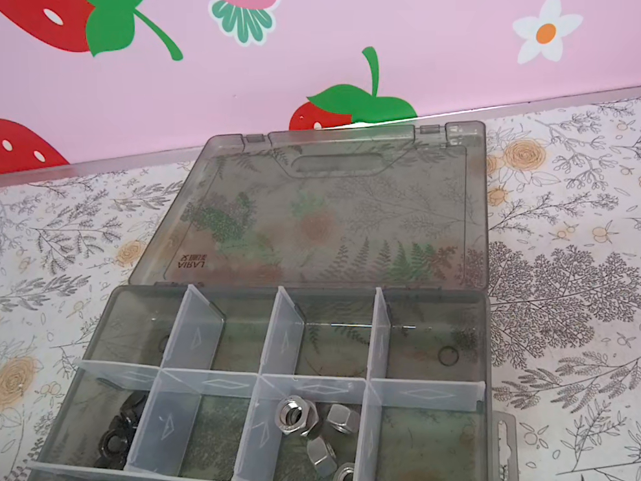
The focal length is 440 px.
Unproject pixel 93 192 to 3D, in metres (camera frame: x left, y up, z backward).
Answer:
(0.249, 0.047, -0.546)

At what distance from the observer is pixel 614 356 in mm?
279

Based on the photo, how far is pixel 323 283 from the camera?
15.17 inches

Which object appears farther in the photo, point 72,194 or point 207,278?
point 72,194

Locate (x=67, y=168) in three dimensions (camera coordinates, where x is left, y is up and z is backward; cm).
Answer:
(31.1, 8.0, -62.0)

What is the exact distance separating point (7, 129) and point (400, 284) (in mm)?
505

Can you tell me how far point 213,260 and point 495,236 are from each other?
26.2cm

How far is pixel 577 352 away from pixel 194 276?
0.331 meters

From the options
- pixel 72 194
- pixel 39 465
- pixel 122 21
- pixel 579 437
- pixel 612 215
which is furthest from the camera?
pixel 72 194

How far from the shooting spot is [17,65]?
52.0 cm

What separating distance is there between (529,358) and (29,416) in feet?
1.345

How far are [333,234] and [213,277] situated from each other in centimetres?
11.7

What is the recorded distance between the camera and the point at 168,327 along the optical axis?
403 millimetres

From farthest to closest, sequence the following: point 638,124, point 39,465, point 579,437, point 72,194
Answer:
point 72,194
point 638,124
point 39,465
point 579,437

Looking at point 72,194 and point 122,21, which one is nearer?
point 122,21

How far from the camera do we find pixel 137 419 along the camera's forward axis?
348 millimetres

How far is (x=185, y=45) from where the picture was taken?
47.4 cm

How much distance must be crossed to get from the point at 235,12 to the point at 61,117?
0.253m

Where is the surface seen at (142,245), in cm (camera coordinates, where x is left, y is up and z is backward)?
(17.4, -0.8, -47.7)

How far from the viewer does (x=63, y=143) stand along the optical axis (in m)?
0.593

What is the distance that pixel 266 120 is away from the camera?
1.727 ft

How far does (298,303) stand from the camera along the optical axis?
0.338 metres

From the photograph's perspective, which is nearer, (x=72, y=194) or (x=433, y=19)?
(x=433, y=19)
